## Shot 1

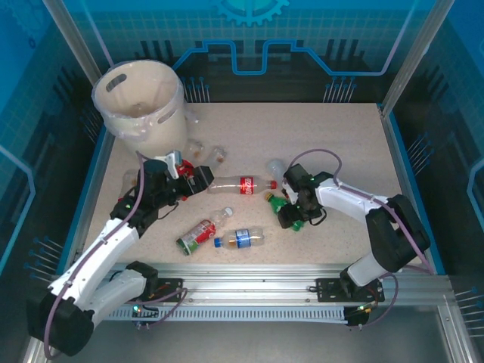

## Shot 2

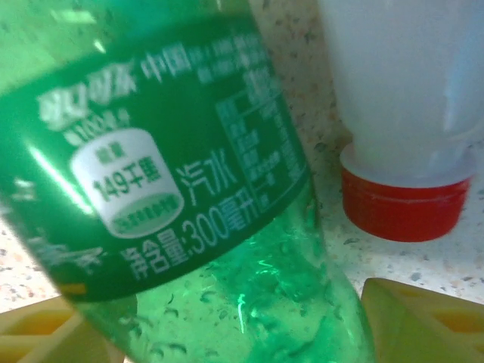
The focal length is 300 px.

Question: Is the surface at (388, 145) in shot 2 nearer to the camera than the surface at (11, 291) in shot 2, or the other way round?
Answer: The surface at (388, 145) in shot 2 is nearer the lens.

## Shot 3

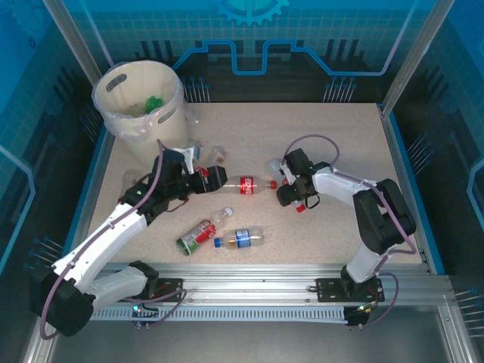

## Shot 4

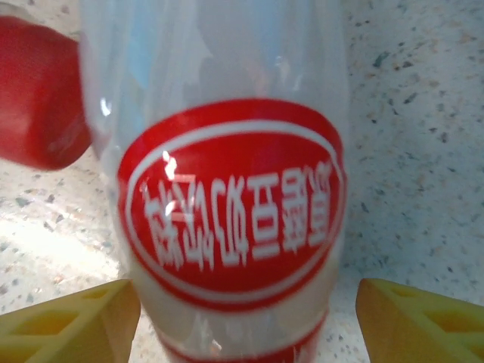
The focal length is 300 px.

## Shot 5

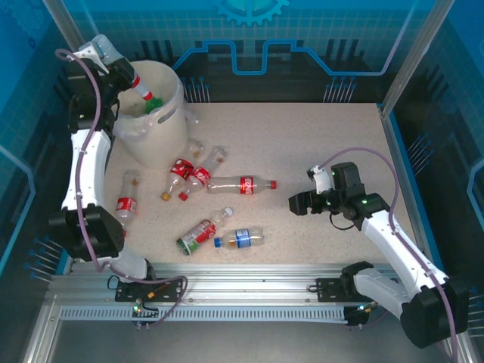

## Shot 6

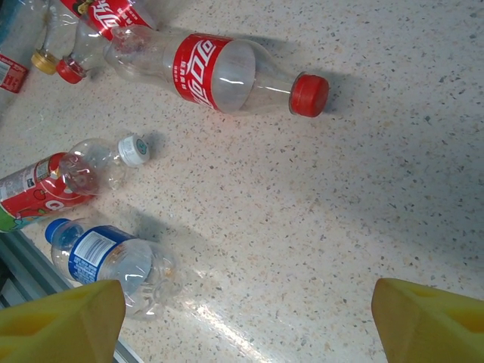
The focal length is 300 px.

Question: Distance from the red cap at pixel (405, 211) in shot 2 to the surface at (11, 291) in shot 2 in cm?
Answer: approx 16.1 centimeters

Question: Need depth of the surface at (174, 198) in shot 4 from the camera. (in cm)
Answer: Close to 4.4 centimeters.

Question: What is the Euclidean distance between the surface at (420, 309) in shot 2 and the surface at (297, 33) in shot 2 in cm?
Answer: The distance is about 7.8 centimeters.

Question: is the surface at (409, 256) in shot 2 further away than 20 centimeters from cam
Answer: No

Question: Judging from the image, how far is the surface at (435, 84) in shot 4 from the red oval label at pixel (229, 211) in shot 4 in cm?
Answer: It comes to 9.0 centimeters.

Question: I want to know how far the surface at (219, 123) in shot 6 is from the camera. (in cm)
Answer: 29.2 centimeters.

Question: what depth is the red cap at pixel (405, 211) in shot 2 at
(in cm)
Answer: Depth: 6.9 centimeters.

